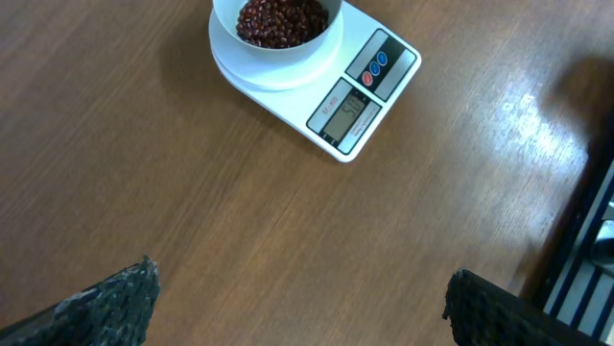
Distance from the fingertips to the scale near (331, 91): 266 mm.
The lateral shift required before the jaws line up with the bowl near (299, 51) is 7 mm to the left.
The distance from the fingertips to the display near (350, 110) is 261 mm.
Ignoring sideways offset, the bowl near (299, 51) is ahead of the fingertips along the approach axis by 233 mm.
In tool coordinates, the vertical delta from the gripper's pointing axis to the bowl near (299, 51) is 47 mm up.
